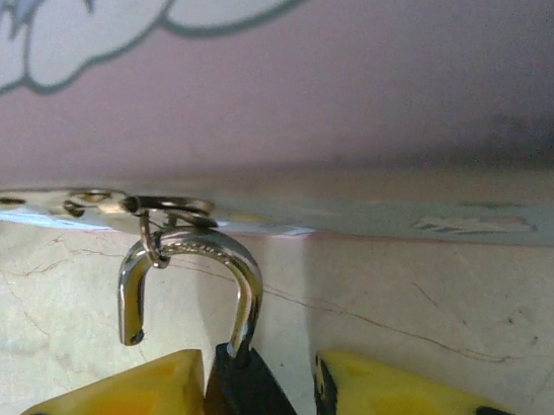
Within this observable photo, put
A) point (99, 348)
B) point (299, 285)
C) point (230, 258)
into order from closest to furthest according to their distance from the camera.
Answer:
1. point (230, 258)
2. point (299, 285)
3. point (99, 348)

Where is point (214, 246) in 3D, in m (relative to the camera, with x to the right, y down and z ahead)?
(-0.012, 0.008, 0.076)

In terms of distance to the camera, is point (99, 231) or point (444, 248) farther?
point (99, 231)

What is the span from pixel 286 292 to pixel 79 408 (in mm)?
54

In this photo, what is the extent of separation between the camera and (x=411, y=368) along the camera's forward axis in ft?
0.290

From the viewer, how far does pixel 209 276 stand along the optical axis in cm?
11.1

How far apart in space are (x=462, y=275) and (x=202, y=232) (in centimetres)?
5.7

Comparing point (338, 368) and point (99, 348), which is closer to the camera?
point (338, 368)

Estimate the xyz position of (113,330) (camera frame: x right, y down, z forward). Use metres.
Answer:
(-0.051, 0.039, 0.121)

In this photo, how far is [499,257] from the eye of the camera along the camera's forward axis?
86mm

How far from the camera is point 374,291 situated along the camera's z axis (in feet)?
0.310

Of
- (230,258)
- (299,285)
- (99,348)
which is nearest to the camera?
(230,258)

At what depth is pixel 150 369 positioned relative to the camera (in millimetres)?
77

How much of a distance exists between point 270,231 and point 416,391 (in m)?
0.046

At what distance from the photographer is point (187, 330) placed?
0.111 metres

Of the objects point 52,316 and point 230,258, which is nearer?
point 230,258

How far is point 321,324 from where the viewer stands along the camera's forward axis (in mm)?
97

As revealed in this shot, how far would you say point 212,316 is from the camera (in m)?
0.109

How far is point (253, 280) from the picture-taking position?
83 mm

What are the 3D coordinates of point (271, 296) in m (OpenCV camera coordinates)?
(-0.001, 0.023, 0.103)

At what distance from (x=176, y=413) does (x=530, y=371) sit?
6.9 centimetres

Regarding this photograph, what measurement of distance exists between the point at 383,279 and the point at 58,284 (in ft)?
0.356

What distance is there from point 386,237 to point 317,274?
0.019 meters
